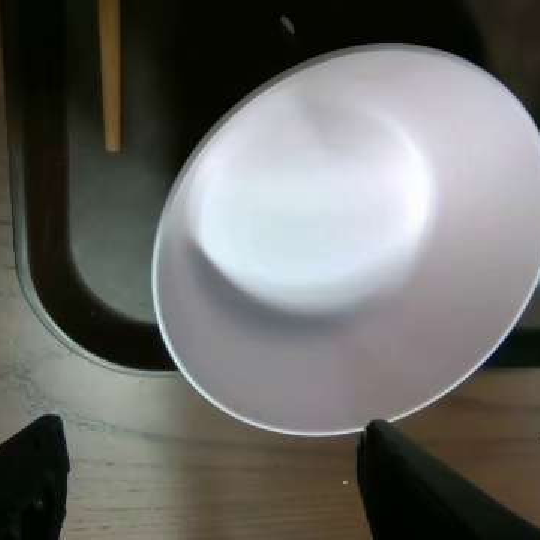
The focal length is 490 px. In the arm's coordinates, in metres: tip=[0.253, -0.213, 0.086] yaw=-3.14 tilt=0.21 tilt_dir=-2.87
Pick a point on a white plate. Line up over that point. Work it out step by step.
White plate: at (356, 225)
Spot straight below the gripper: (178, 322)
Gap right in the picture ~ 0.072 m
Gap up in the picture ~ 0.013 m
Picture right, in the arm's axes = (cos(yaw), sin(yaw)) = (cos(-3.14), sin(-3.14)) = (-1.000, -0.002)
Picture up, in the arm's axes = (-sin(yaw), cos(yaw)) = (0.002, -1.000)
Move = gap right * picture right + gap up * picture up = 0.072 * (-1.000, -0.002) + 0.013 * (0.002, -1.000) = (-0.072, -0.013) m
Target = tip + move = (0.253, -0.213) + (-0.072, -0.013) = (0.181, -0.226) m
Length of the move = sqrt((-0.072)**2 + (-0.013)**2) = 0.073 m
Lined up to begin with (within 0.02 m)? 0.073 >= 0.02, so no
